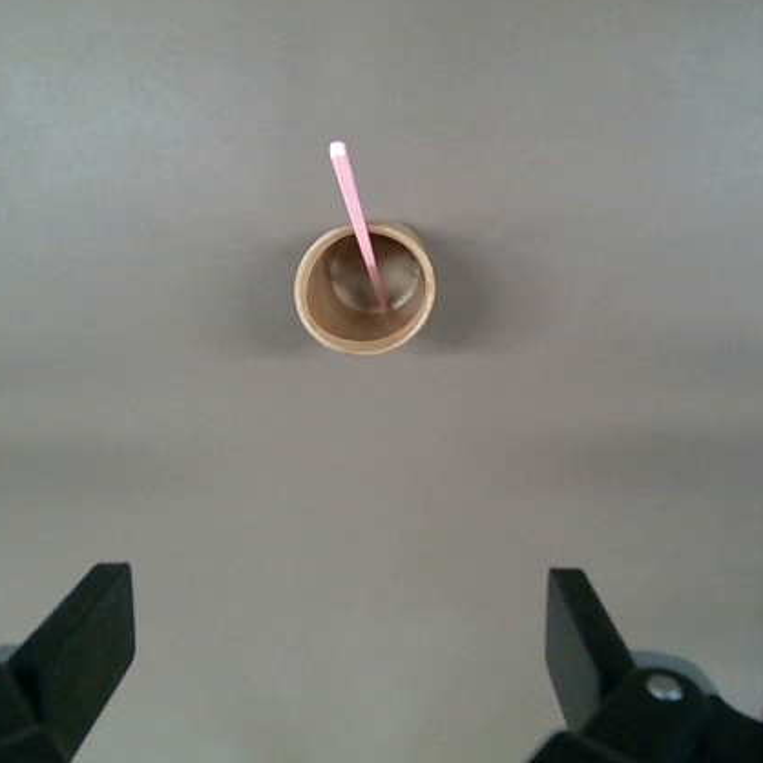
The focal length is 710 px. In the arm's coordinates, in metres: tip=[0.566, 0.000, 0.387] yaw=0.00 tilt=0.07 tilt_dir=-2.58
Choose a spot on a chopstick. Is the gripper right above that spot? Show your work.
Chopstick: at (362, 230)
Where the gripper would land: (403, 328)
Error right in the image ≈ -0.017 m
Error up in the image ≈ 0.077 m
Image right, in the arm's axes = (cos(yaw), sin(yaw)) = (cos(0.00), sin(0.00)) = (1.000, 0.000)
Image up, in the arm's axes = (-sin(yaw), cos(yaw)) = (0.000, 1.000)
Move = error right × image right + error up × image up = -0.017 × (1.000, 0.000) + 0.077 × (0.000, 1.000) = (-0.017, 0.077) m
Goal = tip + move = (0.566, 0.000) + (-0.017, 0.077) = (0.549, 0.077) m
Distance to move = √((-0.017)² + 0.077²) = 0.079 m
Lined up (within 0.02 m)? 0.079 ≥ 0.02, so no
